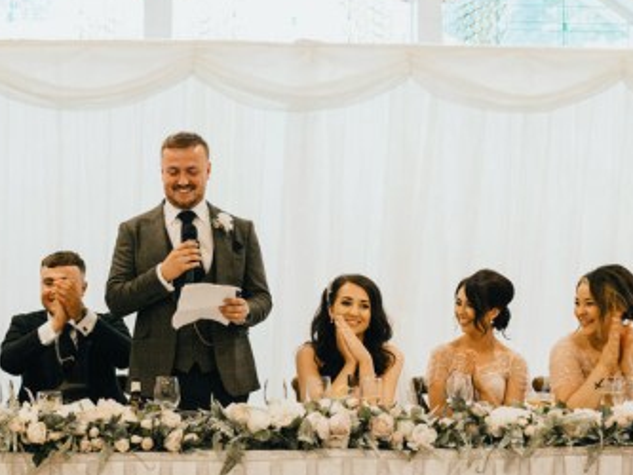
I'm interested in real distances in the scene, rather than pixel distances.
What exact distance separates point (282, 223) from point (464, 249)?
101 cm

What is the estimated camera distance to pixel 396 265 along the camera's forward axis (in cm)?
659

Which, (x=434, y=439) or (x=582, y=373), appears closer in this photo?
(x=434, y=439)

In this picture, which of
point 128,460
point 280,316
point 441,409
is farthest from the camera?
point 280,316

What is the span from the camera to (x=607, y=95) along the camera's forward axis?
268 inches

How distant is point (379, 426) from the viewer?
3.49m

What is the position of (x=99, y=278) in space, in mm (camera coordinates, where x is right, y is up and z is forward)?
(-1162, -220, 6567)

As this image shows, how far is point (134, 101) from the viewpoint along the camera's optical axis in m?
6.44

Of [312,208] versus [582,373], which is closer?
[582,373]

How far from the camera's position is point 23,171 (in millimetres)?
6560

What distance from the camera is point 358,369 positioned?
4.66 m

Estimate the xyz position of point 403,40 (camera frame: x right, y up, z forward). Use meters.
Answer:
(0.54, 1.21, 7.58)

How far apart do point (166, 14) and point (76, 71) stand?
3.93 feet

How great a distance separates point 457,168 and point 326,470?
3431 millimetres

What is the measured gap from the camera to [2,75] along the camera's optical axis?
6.36 m

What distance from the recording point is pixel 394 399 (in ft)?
15.8

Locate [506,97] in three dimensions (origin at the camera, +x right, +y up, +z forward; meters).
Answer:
(1.02, 0.74, 6.54)

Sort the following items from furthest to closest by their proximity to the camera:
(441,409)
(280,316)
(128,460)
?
(280,316) > (441,409) > (128,460)

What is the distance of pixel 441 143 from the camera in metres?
6.69

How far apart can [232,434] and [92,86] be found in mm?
3342

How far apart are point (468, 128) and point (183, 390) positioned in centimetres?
284

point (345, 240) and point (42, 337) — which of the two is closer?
point (42, 337)

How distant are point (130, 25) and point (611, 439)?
480 centimetres
